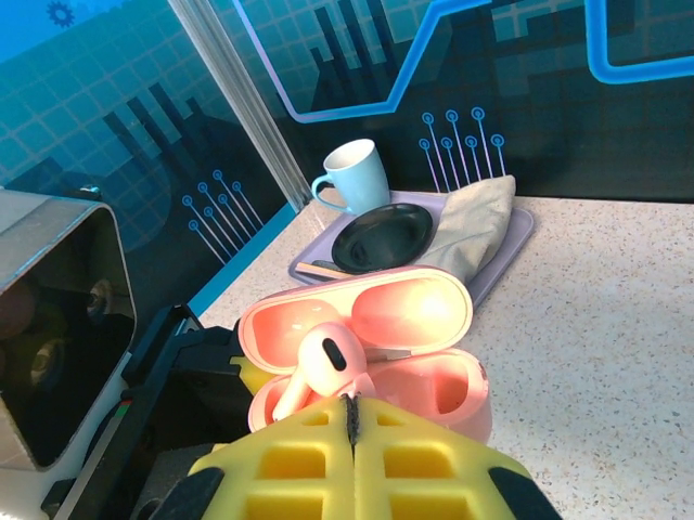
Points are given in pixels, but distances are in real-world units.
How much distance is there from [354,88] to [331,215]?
0.218 m

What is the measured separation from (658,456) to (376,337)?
314mm

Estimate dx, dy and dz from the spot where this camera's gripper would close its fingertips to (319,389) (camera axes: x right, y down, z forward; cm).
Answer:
(-0.8, -0.6, 0.5)

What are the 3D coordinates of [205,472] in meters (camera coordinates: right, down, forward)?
(-0.021, 0.030, 0.061)

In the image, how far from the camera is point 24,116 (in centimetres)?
54.5

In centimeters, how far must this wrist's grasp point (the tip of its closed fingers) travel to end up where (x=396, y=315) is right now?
2.9

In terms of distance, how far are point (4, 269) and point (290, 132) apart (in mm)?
760

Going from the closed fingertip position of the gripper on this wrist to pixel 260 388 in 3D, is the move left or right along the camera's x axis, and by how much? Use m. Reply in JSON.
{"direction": "left", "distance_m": 0.026}

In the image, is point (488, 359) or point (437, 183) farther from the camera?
point (437, 183)

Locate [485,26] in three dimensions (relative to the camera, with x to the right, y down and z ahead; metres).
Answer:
(0.149, -0.259, 0.458)

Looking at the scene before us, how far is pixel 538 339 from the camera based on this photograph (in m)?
0.410

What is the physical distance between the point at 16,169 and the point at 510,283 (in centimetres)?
63.4

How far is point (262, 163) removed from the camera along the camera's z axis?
821 millimetres

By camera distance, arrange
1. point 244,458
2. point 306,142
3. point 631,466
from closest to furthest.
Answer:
point 244,458 < point 631,466 < point 306,142

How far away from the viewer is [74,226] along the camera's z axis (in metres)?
0.079

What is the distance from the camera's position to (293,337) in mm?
116

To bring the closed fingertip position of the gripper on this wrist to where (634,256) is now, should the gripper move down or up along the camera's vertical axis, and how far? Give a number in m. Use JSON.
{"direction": "up", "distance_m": 0.043}

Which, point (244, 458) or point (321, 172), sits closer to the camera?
point (244, 458)

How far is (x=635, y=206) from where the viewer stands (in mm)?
484

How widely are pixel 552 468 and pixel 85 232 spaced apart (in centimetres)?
35.9

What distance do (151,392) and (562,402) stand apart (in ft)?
1.136

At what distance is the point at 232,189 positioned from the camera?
0.781 m

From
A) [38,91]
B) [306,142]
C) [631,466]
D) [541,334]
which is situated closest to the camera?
[631,466]

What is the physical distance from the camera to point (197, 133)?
0.717 meters

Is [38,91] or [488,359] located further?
[38,91]

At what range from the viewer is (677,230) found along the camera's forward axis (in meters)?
0.438

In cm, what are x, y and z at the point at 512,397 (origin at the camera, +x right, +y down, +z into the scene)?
(14.7, 11.9, 37.9)
